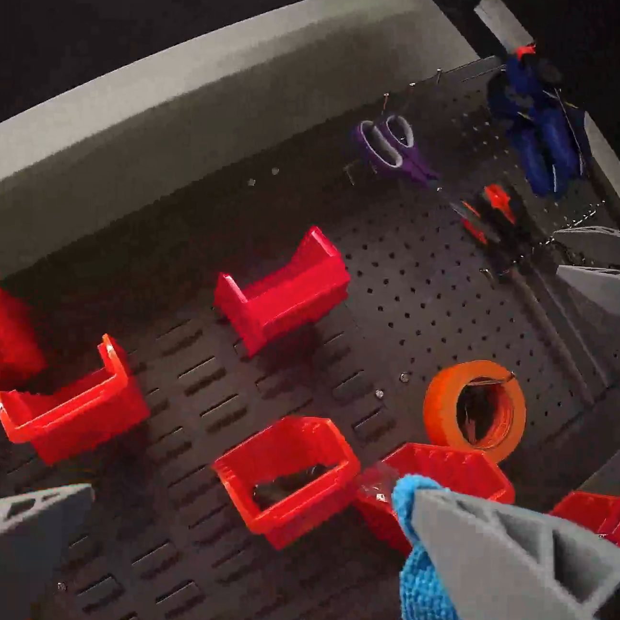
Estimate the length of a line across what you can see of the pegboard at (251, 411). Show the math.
Physical size ≈ 63.5 cm
Endpoints: (63, 565), (468, 236)
Size in the image = sqrt((468 - 63)^2 + (565 - 236)^2) = 522 px
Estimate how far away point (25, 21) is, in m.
0.414
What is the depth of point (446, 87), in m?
0.630
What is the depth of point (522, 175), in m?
0.620
